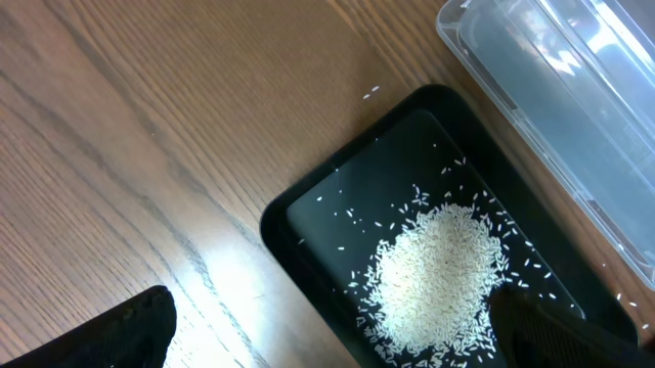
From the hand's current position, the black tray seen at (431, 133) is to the right.
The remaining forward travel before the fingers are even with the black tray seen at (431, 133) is 0.21 meters.
